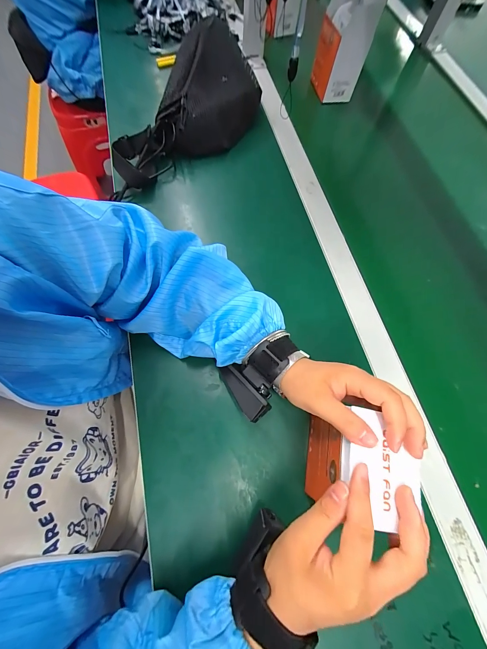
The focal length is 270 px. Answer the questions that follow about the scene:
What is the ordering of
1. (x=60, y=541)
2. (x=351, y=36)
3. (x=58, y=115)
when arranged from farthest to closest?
(x=58, y=115), (x=351, y=36), (x=60, y=541)

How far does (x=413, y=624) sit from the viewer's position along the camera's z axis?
0.257 meters

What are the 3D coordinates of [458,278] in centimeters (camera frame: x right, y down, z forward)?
(35.2, -7.5, 43.6)

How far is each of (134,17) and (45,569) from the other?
103.8cm

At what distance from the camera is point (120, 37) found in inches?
24.41

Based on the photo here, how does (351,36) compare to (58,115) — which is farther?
(58,115)

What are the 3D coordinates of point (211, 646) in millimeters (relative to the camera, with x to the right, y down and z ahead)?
(-21, 216, 178)

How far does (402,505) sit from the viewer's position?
19.5cm

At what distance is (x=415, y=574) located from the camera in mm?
171

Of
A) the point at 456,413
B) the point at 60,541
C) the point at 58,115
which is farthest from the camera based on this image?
the point at 58,115

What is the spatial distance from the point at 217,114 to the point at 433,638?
71.9cm

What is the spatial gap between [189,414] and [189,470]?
0.061 meters

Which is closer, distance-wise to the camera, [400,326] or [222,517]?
[222,517]

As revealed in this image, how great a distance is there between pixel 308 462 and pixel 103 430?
22.9cm

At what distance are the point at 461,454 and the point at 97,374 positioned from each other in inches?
26.16

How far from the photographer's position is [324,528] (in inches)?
7.48

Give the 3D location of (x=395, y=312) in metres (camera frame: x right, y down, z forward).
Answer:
(0.300, -0.024, 0.527)

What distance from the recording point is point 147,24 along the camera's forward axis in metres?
0.629

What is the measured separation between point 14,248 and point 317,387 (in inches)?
9.92

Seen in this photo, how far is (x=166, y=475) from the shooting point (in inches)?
11.69

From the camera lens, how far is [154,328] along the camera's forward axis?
0.300 meters

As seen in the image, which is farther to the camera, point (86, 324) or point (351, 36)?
point (351, 36)

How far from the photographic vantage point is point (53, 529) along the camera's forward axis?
0.208 m
